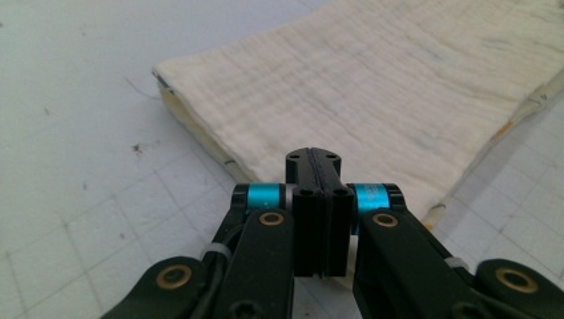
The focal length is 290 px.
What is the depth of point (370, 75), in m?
0.176
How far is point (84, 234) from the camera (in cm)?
11.1
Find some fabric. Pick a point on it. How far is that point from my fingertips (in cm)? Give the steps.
Where the fingertips would meet: at (308, 175), depth ~ 11.2 cm
Fabric: at (394, 83), depth ~ 17.3 cm
Ahead = object depth - fingertip depth = 17.3 - 11.2 = 6.1 cm
Right of the fingertips ~ 5.8 cm
Down from the fingertips ~ -5.2 cm
Total distance = sqrt(ahead**2 + right**2 + down**2) = sqrt(6.1**2 + 5.8**2 + (-5.2)**2) = 9.9 cm
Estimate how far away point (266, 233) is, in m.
0.066
